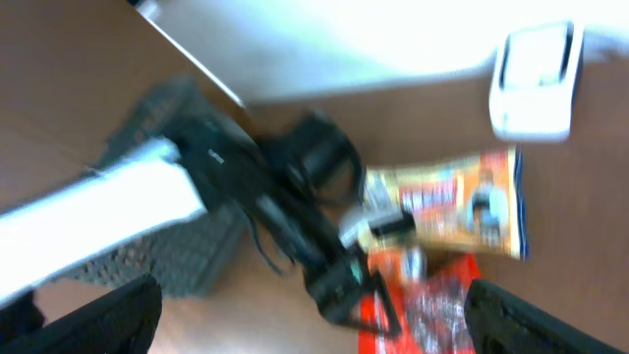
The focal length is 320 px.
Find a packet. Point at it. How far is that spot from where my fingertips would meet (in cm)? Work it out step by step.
Where the fingertips would meet: at (310, 293), depth ≈ 9.5 cm
Packet: at (459, 195), depth ≈ 41.0 cm
Ahead = object depth − fingertip depth = 41.0 − 9.5 = 31.5 cm
Right of the fingertips ≈ 19.1 cm
Down from the fingertips ≈ -1.1 cm
Straight-line distance = √(ahead² + right² + down²) = √(31.5² + 19.1² + (-1.1)²) = 36.9 cm
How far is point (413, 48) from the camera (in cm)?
58.7
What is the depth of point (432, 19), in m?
0.520
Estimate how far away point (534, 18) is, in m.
0.433
